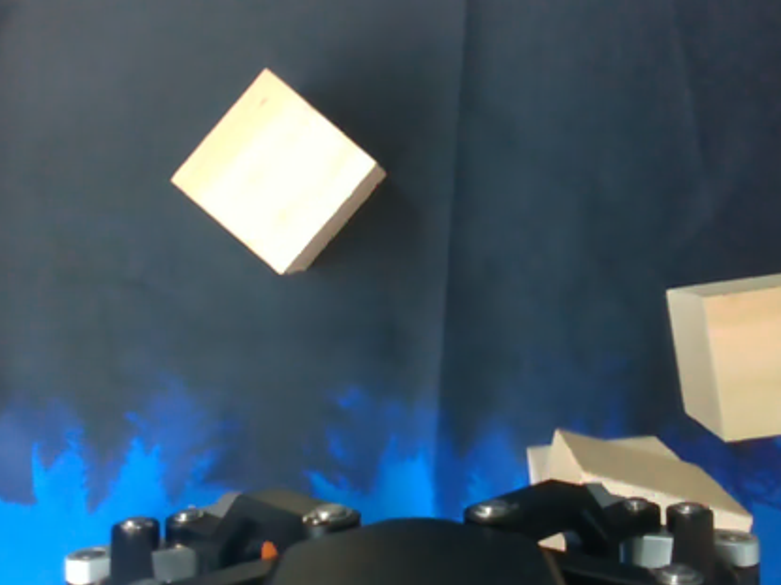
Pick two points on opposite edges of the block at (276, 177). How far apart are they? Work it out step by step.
Real span ≈ 6.0 cm
Edges: (230, 232), (327, 119)
Span in the image = √((327 - 230)² + (232 - 119)²) = 149 px
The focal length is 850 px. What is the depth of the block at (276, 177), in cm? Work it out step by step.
Distance from the camera = focal length · real span / span in the image = 850 · 6.0 / 149 = 34.2 cm
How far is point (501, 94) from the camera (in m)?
0.40
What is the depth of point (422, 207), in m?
0.40
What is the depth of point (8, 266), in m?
0.41
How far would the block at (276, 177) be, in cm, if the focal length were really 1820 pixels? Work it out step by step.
Distance from the camera = focal length · real span / span in the image = 1820 · 6.0 / 149 = 73.3 cm
